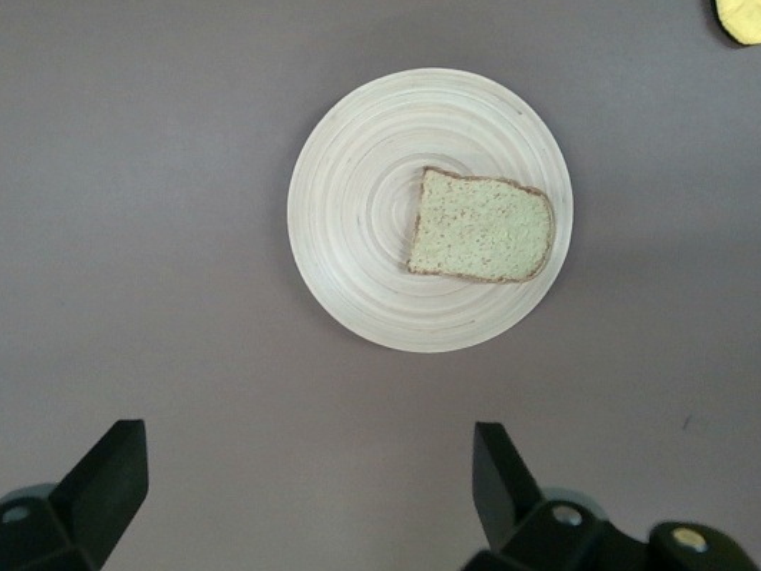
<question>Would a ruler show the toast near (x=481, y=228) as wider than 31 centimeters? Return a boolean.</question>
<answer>False</answer>
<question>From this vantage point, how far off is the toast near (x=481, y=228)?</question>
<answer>Approx. 0.59 meters</answer>
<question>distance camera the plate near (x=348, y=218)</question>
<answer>Approx. 0.62 meters</answer>
